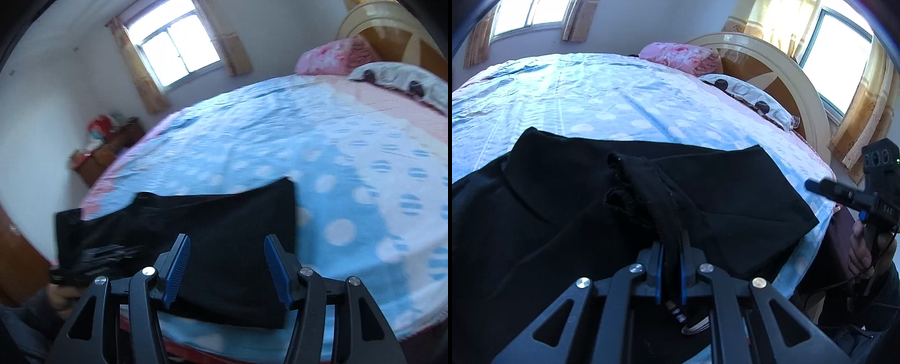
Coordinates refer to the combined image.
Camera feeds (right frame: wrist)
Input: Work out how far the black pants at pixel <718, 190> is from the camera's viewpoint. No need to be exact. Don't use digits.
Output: Sixteen centimetres.
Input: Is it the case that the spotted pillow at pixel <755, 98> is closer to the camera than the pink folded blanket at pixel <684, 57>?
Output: Yes.
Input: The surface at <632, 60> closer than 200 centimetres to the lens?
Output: Yes.
